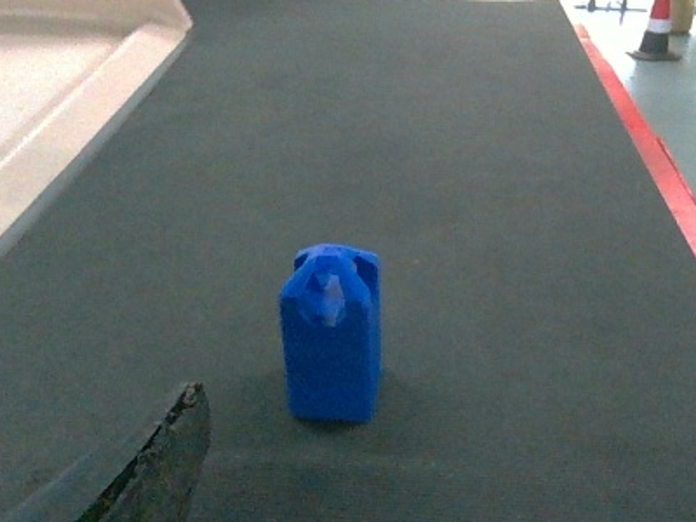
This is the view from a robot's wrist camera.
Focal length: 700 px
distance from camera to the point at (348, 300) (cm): 34
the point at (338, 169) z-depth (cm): 68
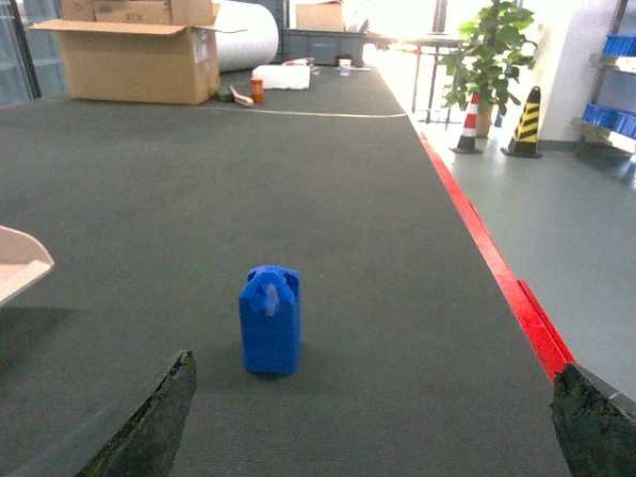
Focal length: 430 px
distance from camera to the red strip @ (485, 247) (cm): 61
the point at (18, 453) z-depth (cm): 31
